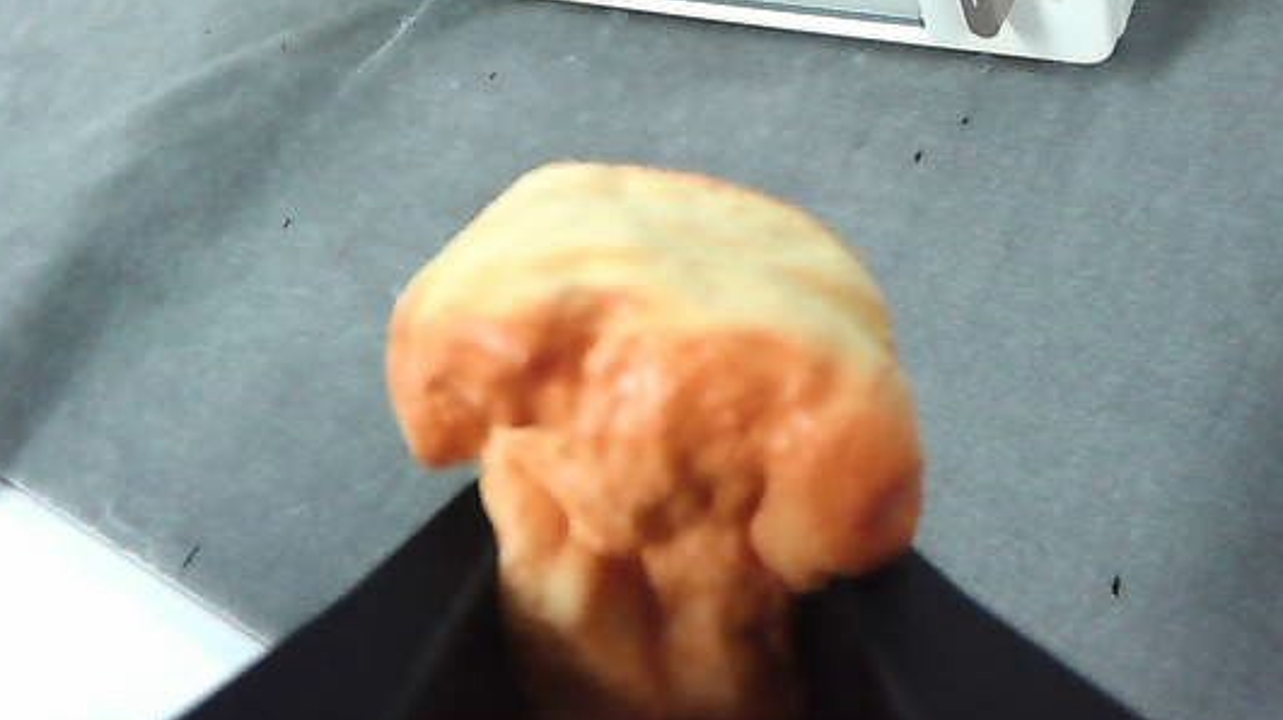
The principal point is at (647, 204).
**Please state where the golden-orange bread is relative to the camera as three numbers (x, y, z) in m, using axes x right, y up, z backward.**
[0.001, -0.011, -0.080]

